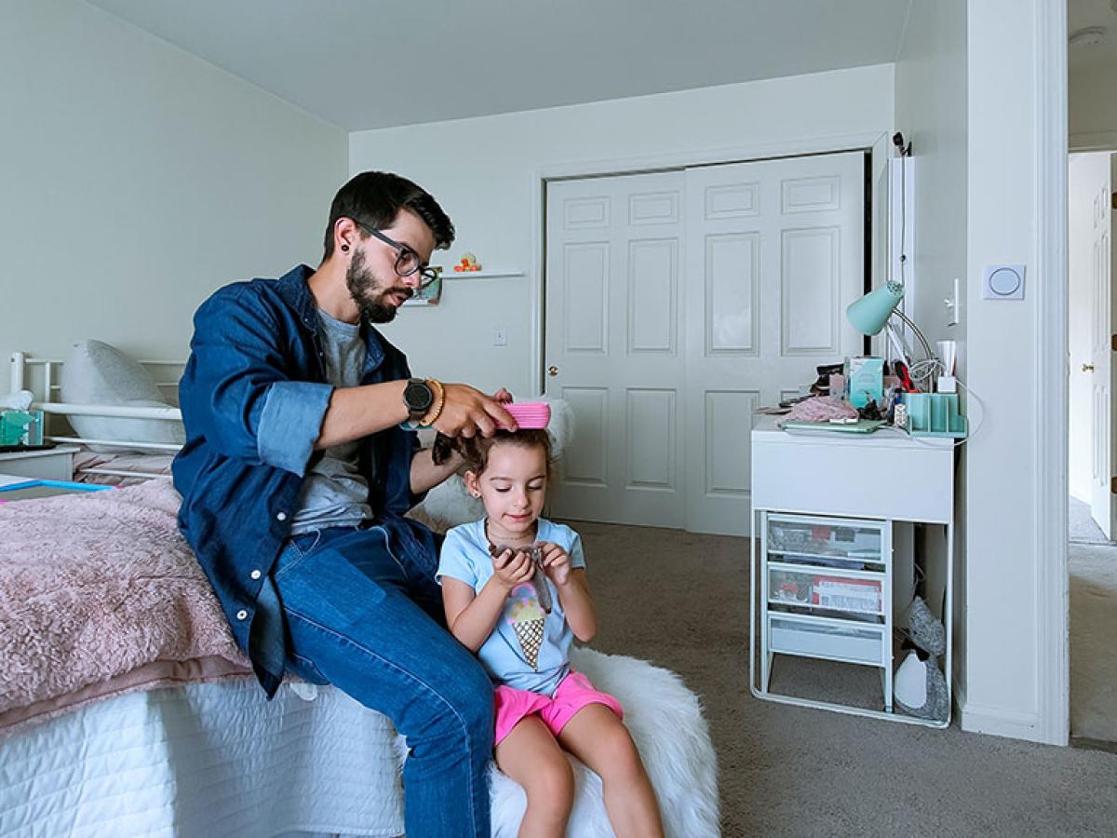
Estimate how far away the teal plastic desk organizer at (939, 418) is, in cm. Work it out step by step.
Edges: (906, 418), (966, 419)
Actual size ≈ 15.2 cm
Apparent size = √((966 − 906)² + (419 − 418)²) = 60 px
Focal length ≈ 710 px
Depth = focal length × actual size ÷ apparent size = 710 × 15.2 ÷ 60 = 179.9 cm
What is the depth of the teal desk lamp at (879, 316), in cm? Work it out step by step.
Edges: (891, 280), (926, 358)
Actual size ≈ 23.6 cm
Apparent size = √((926 − 891)² + (358 − 280)²) = 85 px
Depth = focal length × actual size ÷ apparent size = 710 × 23.6 ÷ 85 = 197.1 cm
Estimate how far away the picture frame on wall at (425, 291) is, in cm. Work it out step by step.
Edges: (438, 266), (412, 305)
Actual size ≈ 29.7 cm
Apparent size = √((438 − 412)² + (305 − 266)²) = 47 px
Depth = focal length × actual size ÷ apparent size = 710 × 29.7 ÷ 47 = 448.7 cm
